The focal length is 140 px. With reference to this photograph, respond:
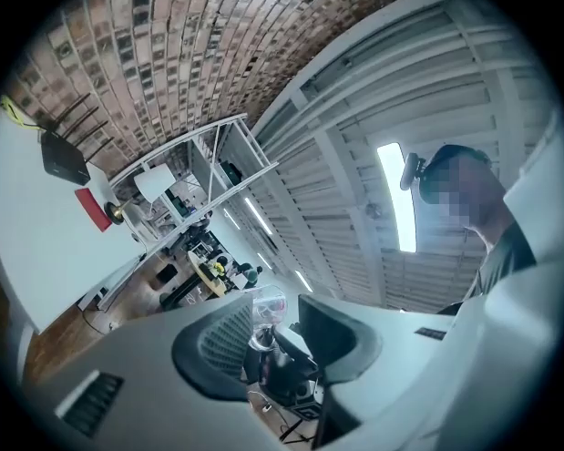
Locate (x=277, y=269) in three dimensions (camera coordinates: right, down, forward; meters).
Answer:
(-0.159, 1.570, 4.802)

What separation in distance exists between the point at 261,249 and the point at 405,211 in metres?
4.075

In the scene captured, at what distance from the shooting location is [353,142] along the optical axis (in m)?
1.623

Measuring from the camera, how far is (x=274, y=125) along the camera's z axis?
2202mm

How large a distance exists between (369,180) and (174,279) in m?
4.174

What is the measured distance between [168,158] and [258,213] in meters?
2.899

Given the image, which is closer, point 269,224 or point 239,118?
point 239,118

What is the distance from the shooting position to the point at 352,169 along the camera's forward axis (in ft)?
5.740

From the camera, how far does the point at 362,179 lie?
1.905m

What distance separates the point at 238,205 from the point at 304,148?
2.688 meters

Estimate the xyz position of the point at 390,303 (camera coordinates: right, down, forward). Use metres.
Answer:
(3.246, 2.345, 3.208)

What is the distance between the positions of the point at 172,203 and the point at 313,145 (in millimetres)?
2171

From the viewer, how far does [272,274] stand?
467.7cm

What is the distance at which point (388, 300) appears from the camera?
3187mm

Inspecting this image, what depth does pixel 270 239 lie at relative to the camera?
465.3cm

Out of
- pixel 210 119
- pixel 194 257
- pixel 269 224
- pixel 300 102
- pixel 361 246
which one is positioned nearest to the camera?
pixel 210 119

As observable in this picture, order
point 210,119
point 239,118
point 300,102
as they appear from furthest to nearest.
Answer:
point 300,102, point 239,118, point 210,119

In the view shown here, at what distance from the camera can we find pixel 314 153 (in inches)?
85.85

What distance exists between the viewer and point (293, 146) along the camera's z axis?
1812 millimetres

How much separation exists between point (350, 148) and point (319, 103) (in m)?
0.795

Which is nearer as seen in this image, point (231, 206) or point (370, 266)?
point (370, 266)

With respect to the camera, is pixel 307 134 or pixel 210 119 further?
pixel 307 134

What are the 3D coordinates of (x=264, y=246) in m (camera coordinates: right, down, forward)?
(-0.572, 0.696, 4.501)
